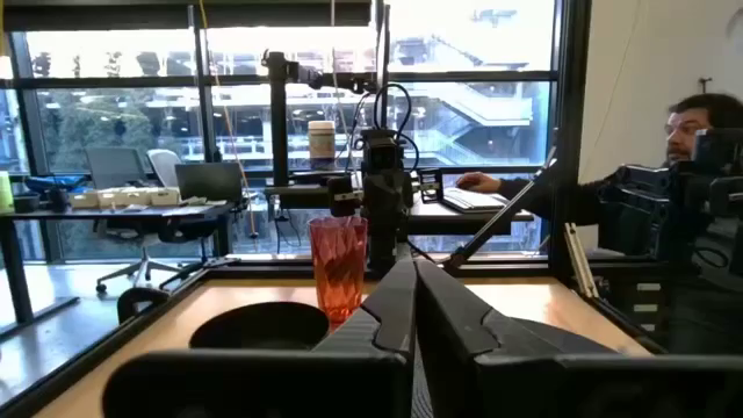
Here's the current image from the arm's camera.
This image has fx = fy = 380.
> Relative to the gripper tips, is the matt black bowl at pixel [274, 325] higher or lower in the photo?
The matt black bowl at pixel [274, 325] is lower in the photo.
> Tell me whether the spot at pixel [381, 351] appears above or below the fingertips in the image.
The spot at pixel [381, 351] appears below the fingertips in the image.
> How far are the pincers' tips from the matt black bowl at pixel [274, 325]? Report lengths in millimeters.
I'd put it at 445 mm.
